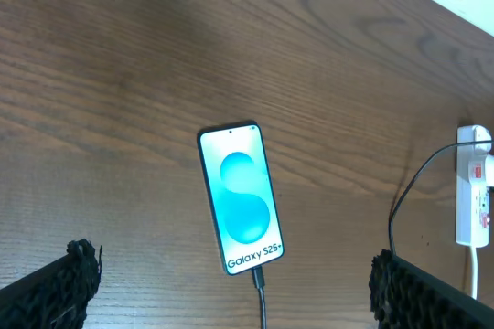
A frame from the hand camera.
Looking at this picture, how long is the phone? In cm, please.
~15.9 cm
